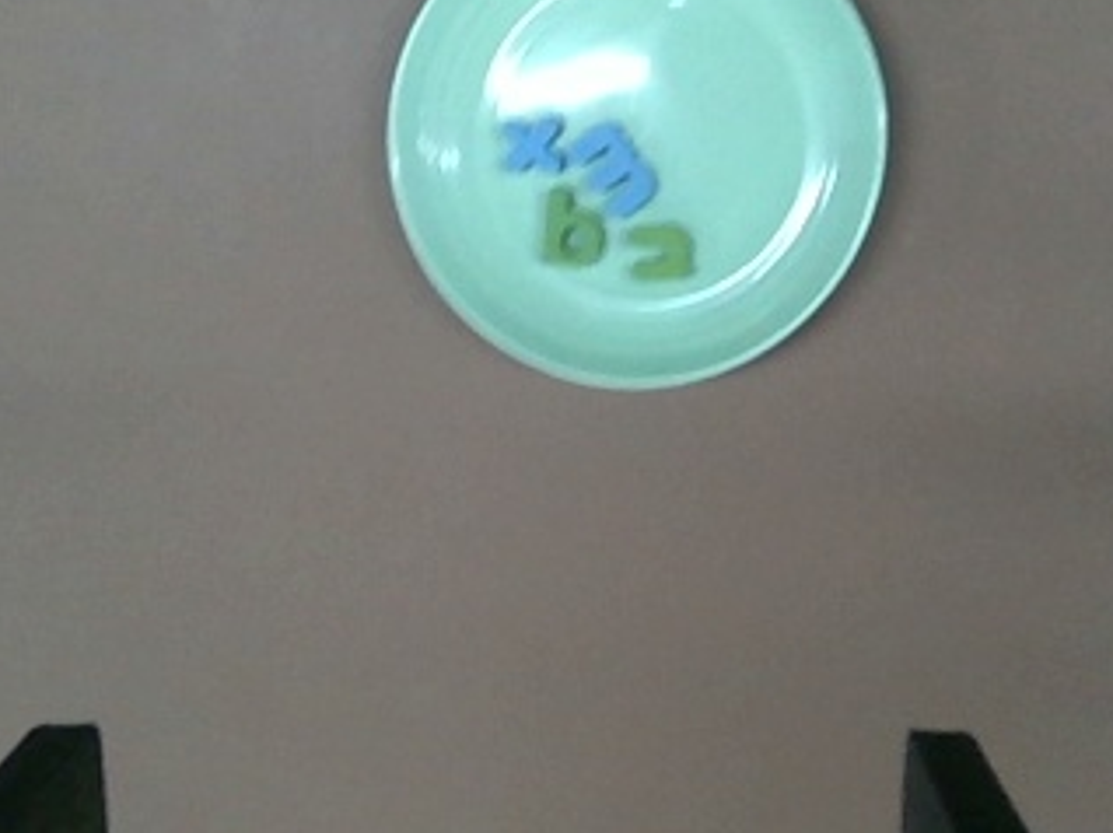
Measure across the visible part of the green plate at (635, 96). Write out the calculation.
True size ≈ 19.8 cm
Edge pixels: (390, 134), (883, 134)
Apparent size = 883 − 390 = 493 px
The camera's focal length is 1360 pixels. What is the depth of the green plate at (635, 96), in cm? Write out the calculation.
Depth = focal length × true size / apparent size = 1360 × 19.8 / 493 = 54.6 cm
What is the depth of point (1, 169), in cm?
61.3
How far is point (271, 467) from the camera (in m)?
0.611
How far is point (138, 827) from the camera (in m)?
0.646
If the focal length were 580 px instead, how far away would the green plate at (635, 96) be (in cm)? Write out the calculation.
Depth = focal length × true size / apparent size = 580 × 19.8 / 493 = 23.3 cm
